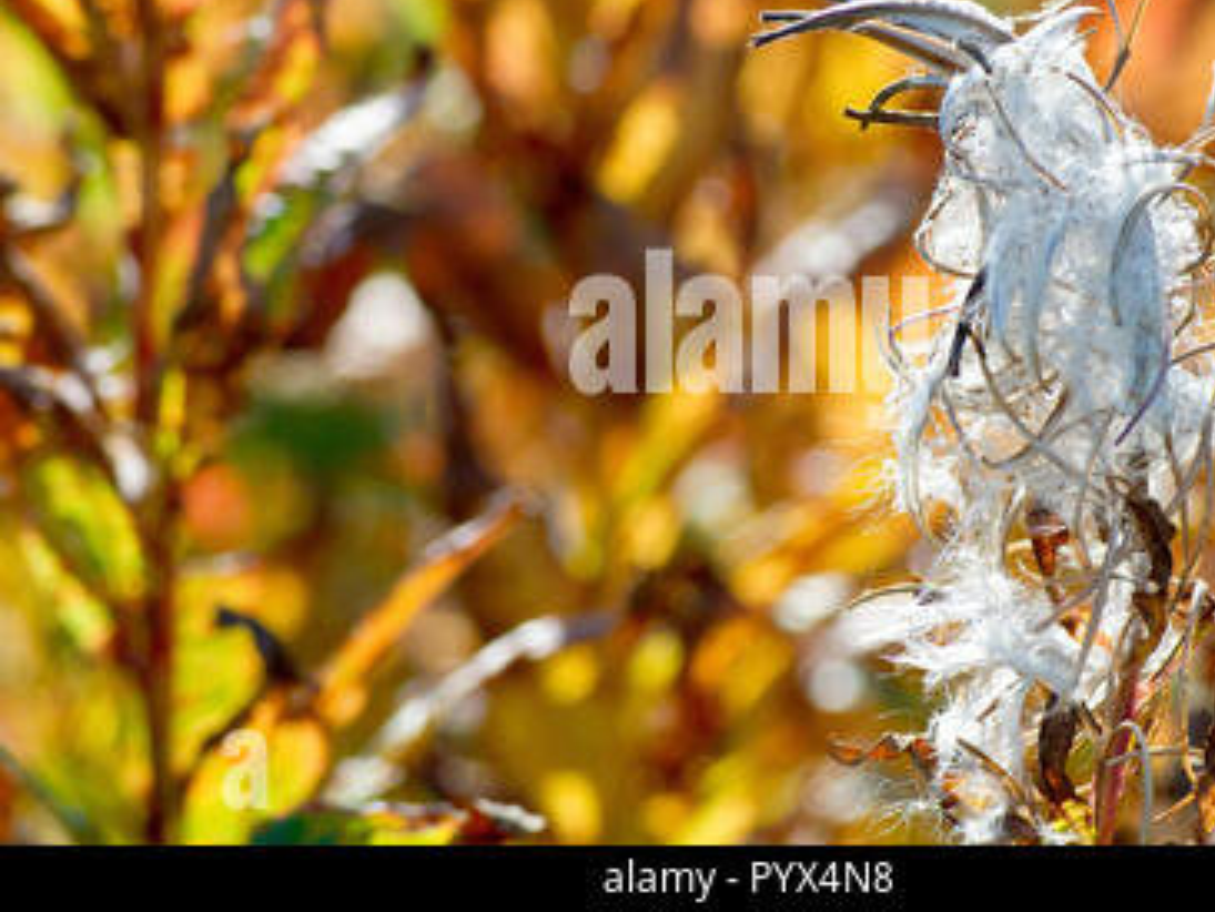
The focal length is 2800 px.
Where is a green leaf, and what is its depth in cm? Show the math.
Pixel: (84, 527)
Edges: (38, 460), (138, 597)
Size in pixels = √((138 - 38)² + (597 - 460)²) = 170 px
True size ≈ 3.3 cm
Depth = focal length · true size / size in pixels = 2800 · 3.3 / 170 = 54.4 cm
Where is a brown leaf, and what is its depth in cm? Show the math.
Pixel: (407, 607)
Edges: (317, 710), (507, 494)
Size in pixels = √((507 - 317)² + (710 - 494)²) = 288 px
True size ≈ 5.8 cm
Depth = focal length · true size / size in pixels = 2800 · 5.8 / 288 = 56.4 cm
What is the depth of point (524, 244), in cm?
71.7
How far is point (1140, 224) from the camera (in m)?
0.385
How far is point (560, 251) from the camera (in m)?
0.715
